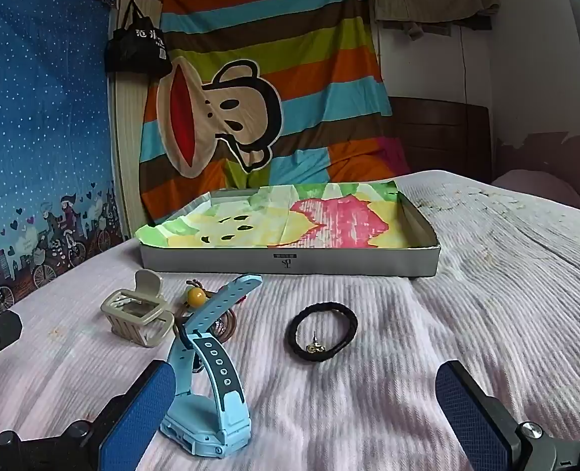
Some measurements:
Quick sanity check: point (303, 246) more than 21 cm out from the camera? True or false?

True

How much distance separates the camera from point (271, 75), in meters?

~1.564 m

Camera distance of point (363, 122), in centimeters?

~149.1 cm

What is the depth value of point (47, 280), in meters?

~0.774 m

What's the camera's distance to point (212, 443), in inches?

~5.1 in

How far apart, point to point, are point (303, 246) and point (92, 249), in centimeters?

~100.2 cm

